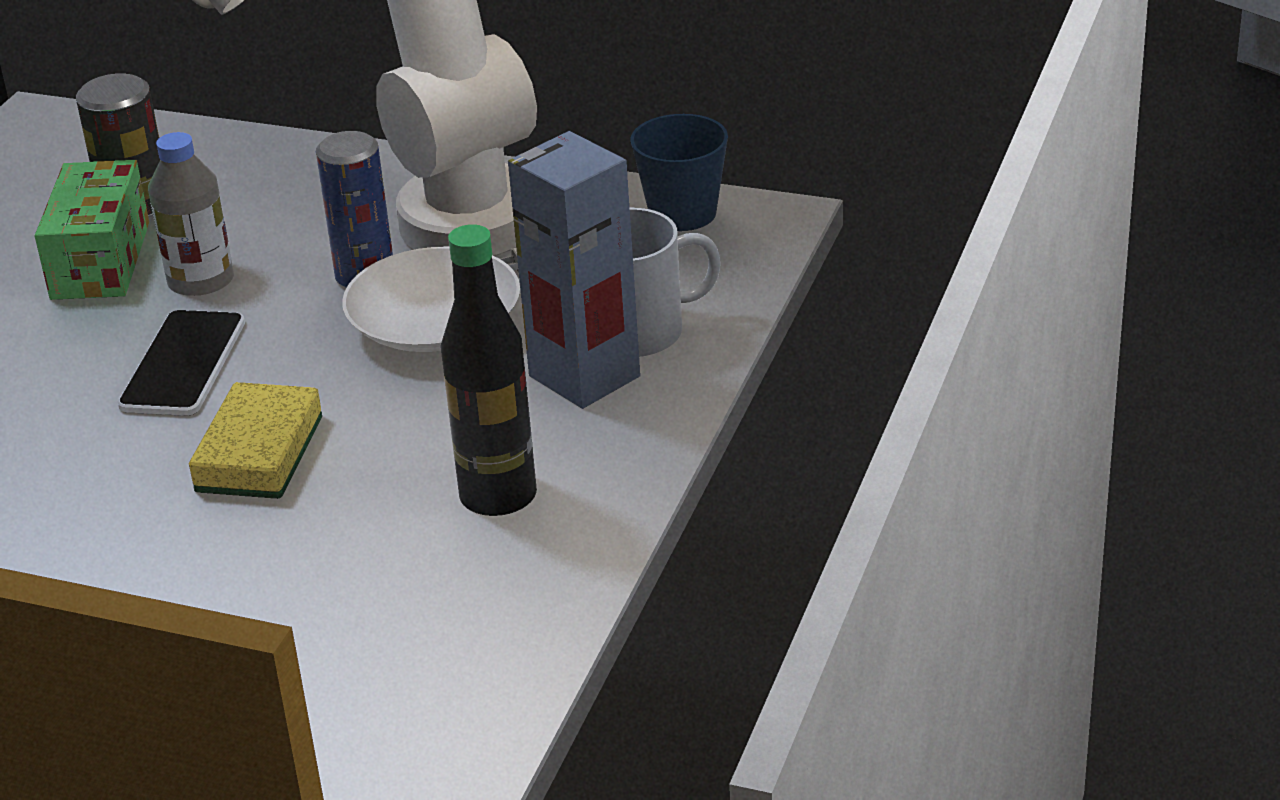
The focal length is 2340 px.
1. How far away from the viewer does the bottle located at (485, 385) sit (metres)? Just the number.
1.7
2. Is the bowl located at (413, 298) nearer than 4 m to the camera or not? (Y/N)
Y.
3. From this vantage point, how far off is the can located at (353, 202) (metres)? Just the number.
2.0
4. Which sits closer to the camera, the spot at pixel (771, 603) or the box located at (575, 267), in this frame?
box located at (575, 267)
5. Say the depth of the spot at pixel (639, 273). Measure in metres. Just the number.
1.9
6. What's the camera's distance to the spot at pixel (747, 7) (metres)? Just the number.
4.0
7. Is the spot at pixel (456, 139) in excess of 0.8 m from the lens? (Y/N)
Y.
